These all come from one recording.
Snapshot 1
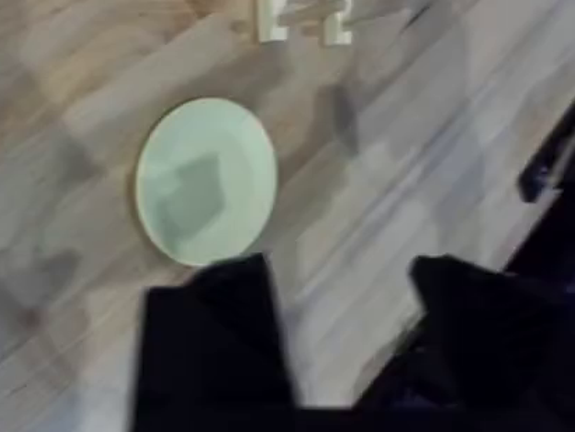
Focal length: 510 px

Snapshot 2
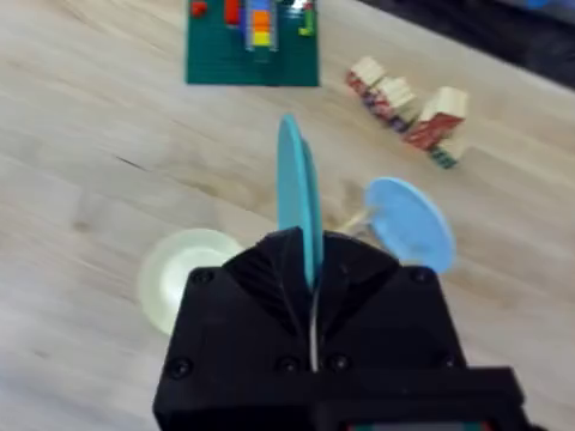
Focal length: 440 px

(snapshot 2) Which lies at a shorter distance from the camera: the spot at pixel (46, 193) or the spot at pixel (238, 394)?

The spot at pixel (238, 394).

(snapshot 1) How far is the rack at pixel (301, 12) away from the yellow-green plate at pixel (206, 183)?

Roughly 5.7 inches.

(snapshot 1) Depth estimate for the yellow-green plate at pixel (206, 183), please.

Roughly 13.8 inches.

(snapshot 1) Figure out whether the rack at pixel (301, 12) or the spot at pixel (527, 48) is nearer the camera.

The rack at pixel (301, 12).

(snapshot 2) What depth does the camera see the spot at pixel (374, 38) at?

Roughly 21.9 inches.

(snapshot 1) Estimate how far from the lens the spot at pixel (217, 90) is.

Roughly 13.8 inches.

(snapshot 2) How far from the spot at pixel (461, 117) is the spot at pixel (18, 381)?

Roughly 19.9 inches.

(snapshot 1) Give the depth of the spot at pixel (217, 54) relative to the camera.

Roughly 13.7 inches.

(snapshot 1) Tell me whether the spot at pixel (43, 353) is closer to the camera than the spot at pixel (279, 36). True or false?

True.

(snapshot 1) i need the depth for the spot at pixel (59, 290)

Roughly 11.5 inches.

